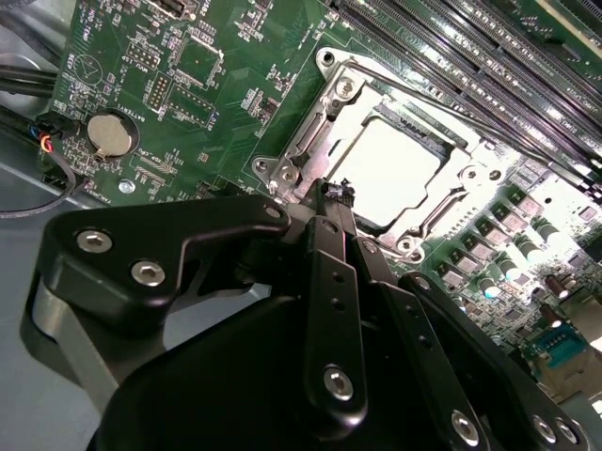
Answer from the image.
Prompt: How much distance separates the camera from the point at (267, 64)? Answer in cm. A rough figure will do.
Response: ~15 cm

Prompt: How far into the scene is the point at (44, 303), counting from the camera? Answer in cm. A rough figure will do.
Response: ~7 cm

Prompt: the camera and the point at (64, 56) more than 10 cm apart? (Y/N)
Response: Y

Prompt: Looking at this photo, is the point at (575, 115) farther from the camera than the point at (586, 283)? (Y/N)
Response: N

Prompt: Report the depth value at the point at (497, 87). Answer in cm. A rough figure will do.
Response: ~15 cm

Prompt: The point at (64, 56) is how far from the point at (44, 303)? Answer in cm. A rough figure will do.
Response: ~13 cm

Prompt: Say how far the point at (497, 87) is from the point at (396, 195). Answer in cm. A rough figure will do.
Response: ~6 cm

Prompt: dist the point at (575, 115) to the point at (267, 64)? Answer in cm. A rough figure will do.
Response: ~13 cm

